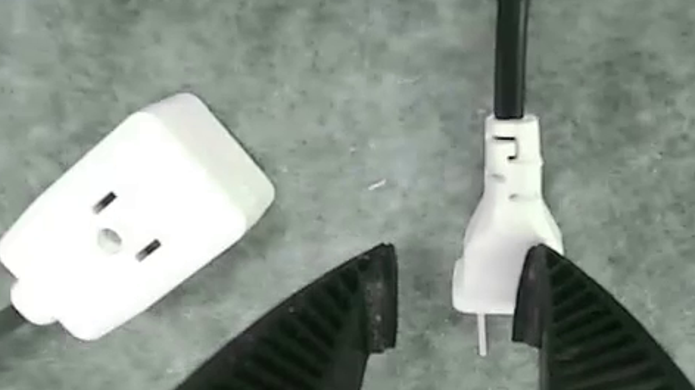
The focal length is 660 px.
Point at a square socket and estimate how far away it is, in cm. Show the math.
Position in the image: (133, 217)
Edge pixels: (74, 166), (177, 284)
Size in pixels = √((177 - 74)² + (284 - 166)²) = 157 px
Real size ≈ 2.9 cm
Distance from the camera = focal length · real size / size in pixels = 660 · 2.9 / 157 = 12.2 cm
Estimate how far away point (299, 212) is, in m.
0.145
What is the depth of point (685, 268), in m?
0.139
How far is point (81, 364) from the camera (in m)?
0.175
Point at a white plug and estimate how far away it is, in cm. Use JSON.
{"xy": [505, 217], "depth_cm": 12.9}
